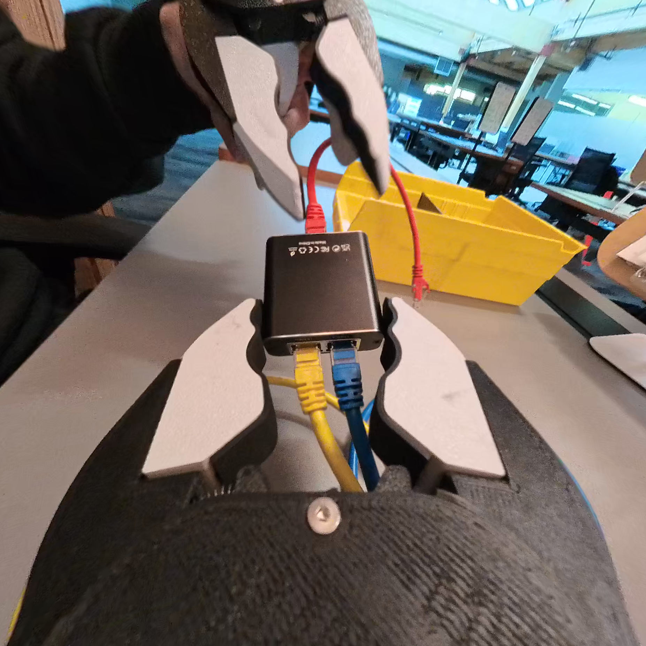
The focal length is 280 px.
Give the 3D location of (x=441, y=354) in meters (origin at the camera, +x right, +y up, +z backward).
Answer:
(0.039, -0.010, -0.093)

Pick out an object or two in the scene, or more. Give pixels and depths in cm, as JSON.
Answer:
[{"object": "grey counter", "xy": [170, 274], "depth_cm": 29.4}, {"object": "yellow bin", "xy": [478, 249], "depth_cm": 34.0}]

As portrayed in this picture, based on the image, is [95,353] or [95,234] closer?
[95,353]

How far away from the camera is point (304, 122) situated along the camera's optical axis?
0.684 ft

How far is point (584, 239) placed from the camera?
2.230m

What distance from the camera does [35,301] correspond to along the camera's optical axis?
25.4cm

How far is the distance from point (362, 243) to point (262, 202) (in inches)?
17.18

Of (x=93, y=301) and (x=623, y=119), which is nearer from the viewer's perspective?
(x=93, y=301)

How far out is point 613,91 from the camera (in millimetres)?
4716

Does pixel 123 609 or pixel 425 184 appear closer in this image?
pixel 123 609

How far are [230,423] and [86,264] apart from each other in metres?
0.827

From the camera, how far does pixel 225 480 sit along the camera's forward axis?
6.7cm

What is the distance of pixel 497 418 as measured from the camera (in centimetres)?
7.2

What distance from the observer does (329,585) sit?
0.140 feet

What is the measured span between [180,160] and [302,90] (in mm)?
3690

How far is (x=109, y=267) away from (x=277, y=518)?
88.5 centimetres

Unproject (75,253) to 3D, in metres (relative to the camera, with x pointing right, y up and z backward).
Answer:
(-0.316, 0.089, -0.359)

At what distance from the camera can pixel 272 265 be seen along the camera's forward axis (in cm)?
13.4
